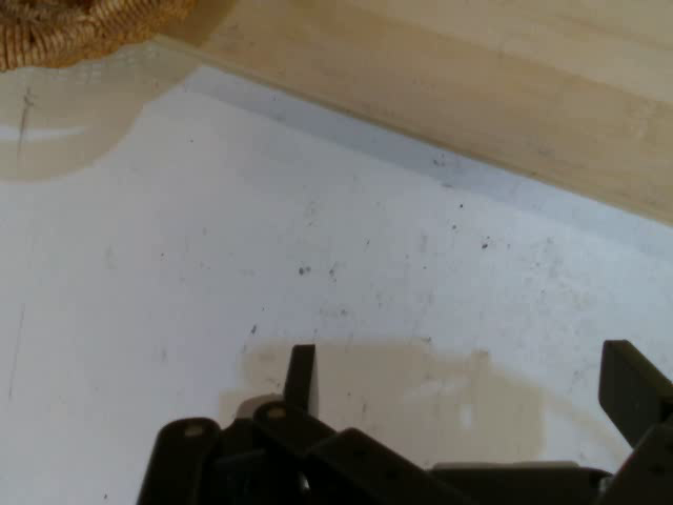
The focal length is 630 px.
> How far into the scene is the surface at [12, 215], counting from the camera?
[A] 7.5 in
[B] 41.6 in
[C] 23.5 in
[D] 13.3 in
[D] 13.3 in
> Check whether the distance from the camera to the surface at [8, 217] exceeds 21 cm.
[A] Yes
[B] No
[A] Yes
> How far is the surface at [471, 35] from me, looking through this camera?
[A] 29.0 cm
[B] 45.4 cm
[A] 29.0 cm
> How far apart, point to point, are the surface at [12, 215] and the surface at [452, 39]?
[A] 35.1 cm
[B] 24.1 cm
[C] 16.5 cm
[B] 24.1 cm
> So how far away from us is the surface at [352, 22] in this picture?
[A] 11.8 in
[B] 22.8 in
[A] 11.8 in
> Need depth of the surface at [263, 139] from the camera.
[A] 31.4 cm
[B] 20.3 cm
[A] 31.4 cm
